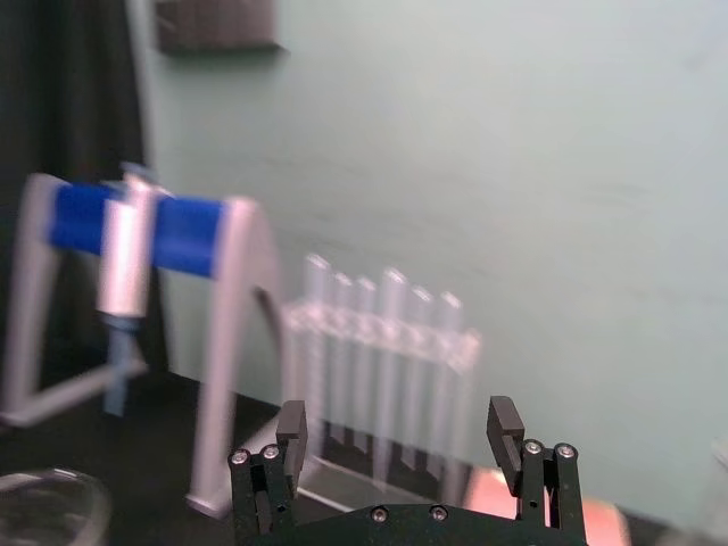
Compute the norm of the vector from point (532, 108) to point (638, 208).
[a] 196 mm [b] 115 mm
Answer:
[a]
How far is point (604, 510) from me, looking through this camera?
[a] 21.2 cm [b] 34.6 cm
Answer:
[b]
